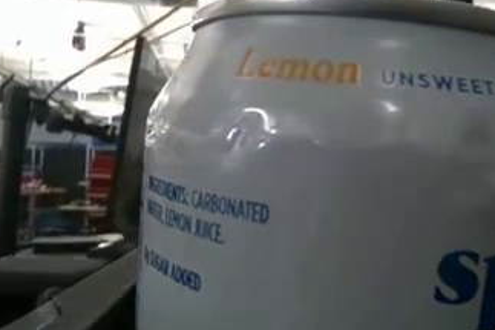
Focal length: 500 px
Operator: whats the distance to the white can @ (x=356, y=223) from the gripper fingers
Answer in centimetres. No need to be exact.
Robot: Distance from the claw tips to the white can @ (x=356, y=223) is estimated at 6 cm.
